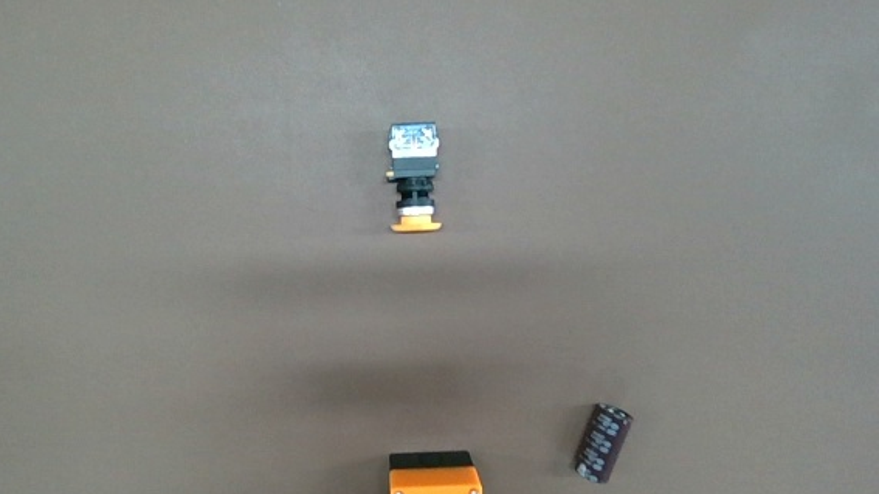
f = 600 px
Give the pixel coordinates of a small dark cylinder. 605,442
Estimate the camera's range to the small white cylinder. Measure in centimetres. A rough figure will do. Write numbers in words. small white cylinder not visible
